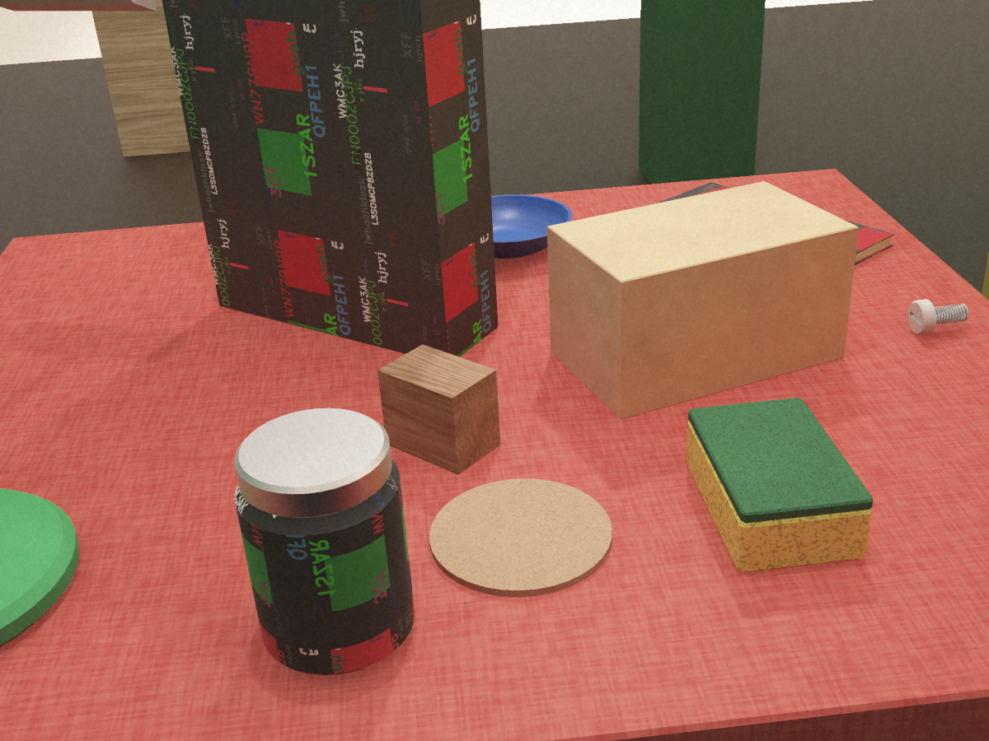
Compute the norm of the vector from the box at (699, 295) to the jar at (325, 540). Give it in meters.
0.291
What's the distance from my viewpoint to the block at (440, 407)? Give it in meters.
0.599
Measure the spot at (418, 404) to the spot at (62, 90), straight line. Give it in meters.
4.257
